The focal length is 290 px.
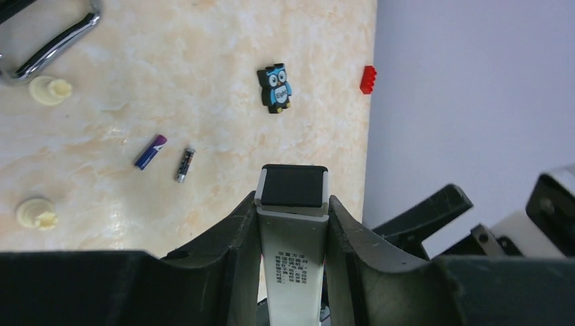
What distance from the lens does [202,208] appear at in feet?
1.262

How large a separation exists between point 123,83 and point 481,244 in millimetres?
339

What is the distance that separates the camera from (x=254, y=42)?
0.429m

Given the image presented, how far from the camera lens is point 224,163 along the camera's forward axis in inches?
16.01

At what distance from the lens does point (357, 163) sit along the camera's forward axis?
0.766m

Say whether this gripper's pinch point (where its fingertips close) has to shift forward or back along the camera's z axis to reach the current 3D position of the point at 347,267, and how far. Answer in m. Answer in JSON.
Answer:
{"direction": "back", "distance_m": 0.067}

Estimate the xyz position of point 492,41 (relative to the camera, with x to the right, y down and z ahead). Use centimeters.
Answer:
(46.2, -28.1, 66.8)

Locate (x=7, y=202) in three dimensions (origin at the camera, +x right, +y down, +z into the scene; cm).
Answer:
(-22.7, 3.1, 23.1)

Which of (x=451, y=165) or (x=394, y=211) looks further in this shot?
(x=394, y=211)

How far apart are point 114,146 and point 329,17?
475mm

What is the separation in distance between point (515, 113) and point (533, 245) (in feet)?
2.016

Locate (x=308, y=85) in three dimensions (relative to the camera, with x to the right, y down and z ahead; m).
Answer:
(0.031, -0.146, 0.551)

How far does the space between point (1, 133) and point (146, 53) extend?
0.142m

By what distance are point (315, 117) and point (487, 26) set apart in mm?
475

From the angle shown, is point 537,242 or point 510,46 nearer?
point 537,242

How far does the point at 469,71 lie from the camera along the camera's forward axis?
700mm

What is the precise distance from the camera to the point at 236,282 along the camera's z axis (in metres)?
0.079

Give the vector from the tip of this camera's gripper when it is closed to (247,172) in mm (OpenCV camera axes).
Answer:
(-67, -6, 296)

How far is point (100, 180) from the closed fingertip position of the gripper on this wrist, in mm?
230

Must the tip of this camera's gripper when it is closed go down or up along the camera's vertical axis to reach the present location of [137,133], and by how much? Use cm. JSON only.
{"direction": "up", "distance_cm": 5.1}

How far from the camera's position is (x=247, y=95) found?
16.86 inches

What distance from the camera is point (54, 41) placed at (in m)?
0.236

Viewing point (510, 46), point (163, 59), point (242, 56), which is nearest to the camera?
point (163, 59)

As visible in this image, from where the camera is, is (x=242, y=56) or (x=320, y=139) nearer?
(x=242, y=56)

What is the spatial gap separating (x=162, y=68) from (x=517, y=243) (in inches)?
13.91

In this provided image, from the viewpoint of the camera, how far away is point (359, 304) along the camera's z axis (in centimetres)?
6.9

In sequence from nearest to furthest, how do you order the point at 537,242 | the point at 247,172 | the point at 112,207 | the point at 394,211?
the point at 537,242 < the point at 112,207 < the point at 247,172 < the point at 394,211
